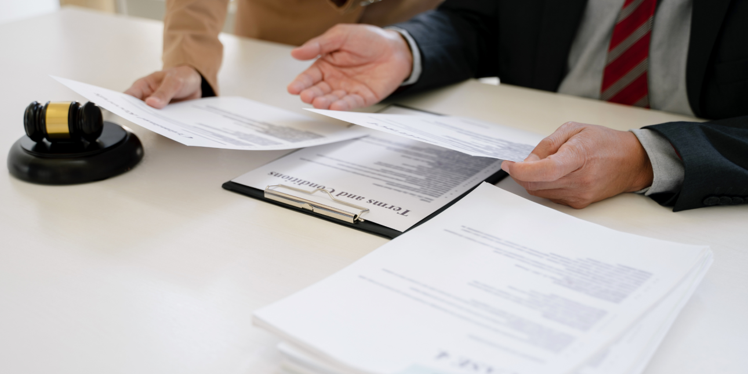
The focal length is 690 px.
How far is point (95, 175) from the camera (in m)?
0.582
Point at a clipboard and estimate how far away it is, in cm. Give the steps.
Position in the image: (334, 211)
Edges: (227, 189), (507, 173)
Span in the image = √((507 - 227)² + (189 - 173)²) = 280 px
True span ≈ 22.6 cm
Distance from the camera = focal length × true span / span in the image = 690 × 22.6 / 280 = 55.7 cm
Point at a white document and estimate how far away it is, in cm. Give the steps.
Position in the image: (218, 121)
Edges: (54, 79), (362, 134)
Span in the image = √((362 - 54)² + (134 - 79)²) = 313 px
True span ≈ 29.5 cm
Distance from the camera = focal length × true span / span in the image = 690 × 29.5 / 313 = 65.0 cm
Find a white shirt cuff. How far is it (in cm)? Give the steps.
Position in the image: (660, 162)
Edges: (647, 129), (672, 191)
Span in the image = √((672 - 647)² + (191 - 129)²) = 67 px
True span ≈ 5.8 cm
Distance from the camera = focal length × true span / span in the image = 690 × 5.8 / 67 = 59.7 cm
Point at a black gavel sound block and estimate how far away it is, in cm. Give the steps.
Position in the image: (72, 145)
Edges: (12, 146), (142, 146)
Span in the image = 142 - 12 = 130 px
True span ≈ 11.0 cm
Distance from the camera = focal length × true span / span in the image = 690 × 11.0 / 130 = 58.4 cm
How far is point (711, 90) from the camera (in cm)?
77.0
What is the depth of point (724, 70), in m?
0.752
